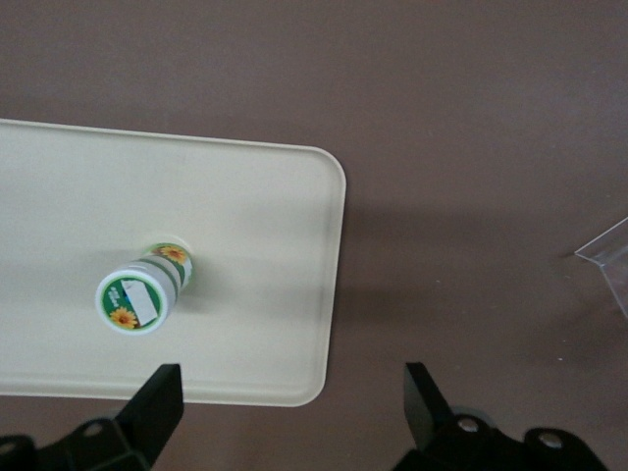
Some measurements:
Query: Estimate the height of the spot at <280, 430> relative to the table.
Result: About 0 centimetres.
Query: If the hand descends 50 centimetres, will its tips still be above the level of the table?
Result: No.
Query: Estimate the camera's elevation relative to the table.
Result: About 36 centimetres.
